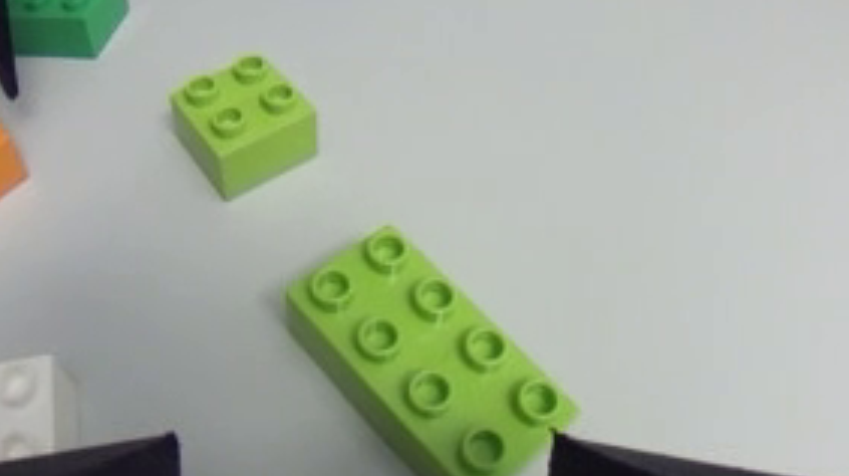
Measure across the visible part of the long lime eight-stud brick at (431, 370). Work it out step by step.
True span ≈ 6.3 cm
Opposite edges: (328, 257), (523, 471)
Span in the image = √((523 - 328)² + (471 - 257)²) = 290 px
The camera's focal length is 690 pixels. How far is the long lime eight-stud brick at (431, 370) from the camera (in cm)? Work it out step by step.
Depth = focal length × true span / span in the image = 690 × 6.3 / 290 = 15.0 cm
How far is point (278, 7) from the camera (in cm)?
24.4
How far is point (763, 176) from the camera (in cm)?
20.9
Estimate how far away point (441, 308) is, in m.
0.15
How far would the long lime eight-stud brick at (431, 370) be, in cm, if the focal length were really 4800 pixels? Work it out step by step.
Depth = focal length × true span / span in the image = 4800 × 6.3 / 290 = 104.3 cm
